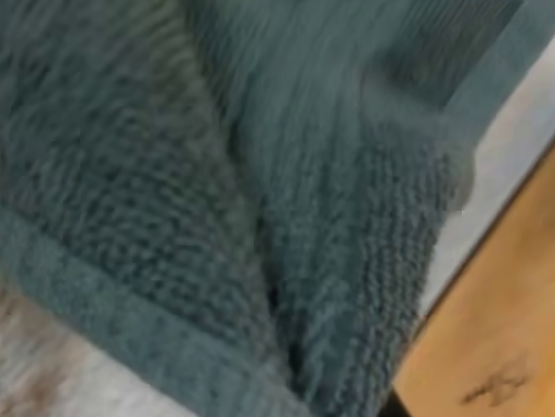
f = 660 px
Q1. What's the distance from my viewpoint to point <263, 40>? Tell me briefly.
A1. 5.7 inches from the camera.

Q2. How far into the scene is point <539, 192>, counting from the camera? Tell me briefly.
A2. I'd estimate 13.8 inches.

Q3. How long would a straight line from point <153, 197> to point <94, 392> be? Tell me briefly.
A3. 4.0 inches

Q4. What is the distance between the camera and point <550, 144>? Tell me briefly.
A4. 14.2 inches or so.

